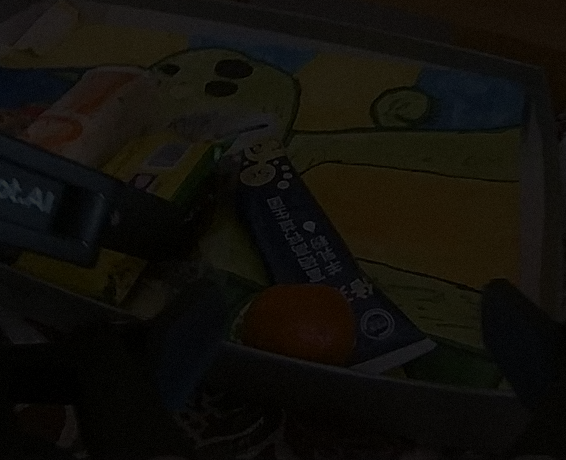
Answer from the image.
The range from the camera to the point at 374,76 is 37.1cm.
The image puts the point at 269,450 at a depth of 19.1cm.
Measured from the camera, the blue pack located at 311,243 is 25.1cm away.
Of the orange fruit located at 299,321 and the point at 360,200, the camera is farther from the point at 360,200.
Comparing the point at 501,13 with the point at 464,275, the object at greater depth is the point at 501,13.
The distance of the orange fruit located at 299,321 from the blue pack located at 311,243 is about 6.6cm.
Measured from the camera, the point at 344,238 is 27.4cm away.
